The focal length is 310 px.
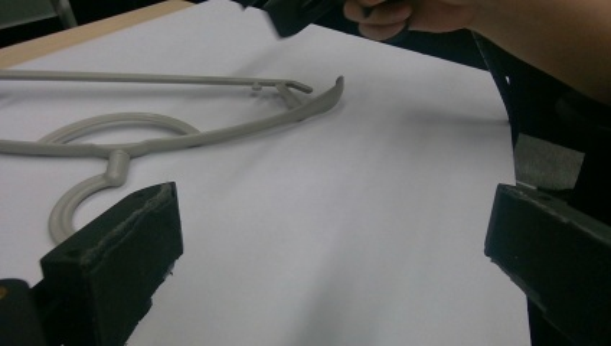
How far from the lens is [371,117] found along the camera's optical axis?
34.2cm

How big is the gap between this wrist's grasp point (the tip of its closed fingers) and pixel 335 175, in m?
0.157

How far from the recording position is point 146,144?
0.842 feet

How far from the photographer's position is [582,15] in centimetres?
26.0

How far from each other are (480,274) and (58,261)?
0.775 ft

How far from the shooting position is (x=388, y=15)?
268 millimetres

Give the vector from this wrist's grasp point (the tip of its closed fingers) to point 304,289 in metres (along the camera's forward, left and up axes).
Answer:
(0.079, 0.010, -0.064)

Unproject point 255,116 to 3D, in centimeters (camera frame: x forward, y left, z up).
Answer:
(31.8, 5.1, 5.8)

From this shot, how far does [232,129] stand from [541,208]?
24.9 cm

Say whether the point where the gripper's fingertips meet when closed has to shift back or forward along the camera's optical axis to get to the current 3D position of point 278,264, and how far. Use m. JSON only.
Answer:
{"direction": "forward", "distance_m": 0.089}

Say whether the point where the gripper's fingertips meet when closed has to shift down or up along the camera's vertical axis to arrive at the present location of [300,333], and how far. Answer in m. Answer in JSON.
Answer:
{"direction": "down", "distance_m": 0.082}

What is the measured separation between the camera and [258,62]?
1.319ft

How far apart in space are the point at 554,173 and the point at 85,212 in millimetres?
1982

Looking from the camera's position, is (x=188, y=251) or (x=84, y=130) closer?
(x=188, y=251)

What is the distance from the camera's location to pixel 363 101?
0.365 m

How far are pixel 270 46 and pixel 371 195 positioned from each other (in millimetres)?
290

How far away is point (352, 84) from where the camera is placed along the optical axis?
15.47 inches

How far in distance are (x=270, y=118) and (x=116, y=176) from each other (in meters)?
0.140

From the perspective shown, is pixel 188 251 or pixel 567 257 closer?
pixel 567 257

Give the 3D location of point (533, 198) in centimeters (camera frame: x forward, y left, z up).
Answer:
(7.5, -5.5, -0.6)

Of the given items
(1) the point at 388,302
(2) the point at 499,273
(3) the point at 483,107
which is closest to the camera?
(1) the point at 388,302

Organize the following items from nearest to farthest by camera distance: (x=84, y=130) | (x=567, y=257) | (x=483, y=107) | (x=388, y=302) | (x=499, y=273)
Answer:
(x=567, y=257)
(x=388, y=302)
(x=499, y=273)
(x=84, y=130)
(x=483, y=107)

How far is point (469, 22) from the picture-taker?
0.289 meters

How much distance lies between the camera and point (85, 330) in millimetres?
56

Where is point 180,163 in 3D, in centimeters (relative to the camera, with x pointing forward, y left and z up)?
(25.6, 10.2, 0.8)

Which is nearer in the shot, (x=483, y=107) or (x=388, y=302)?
(x=388, y=302)
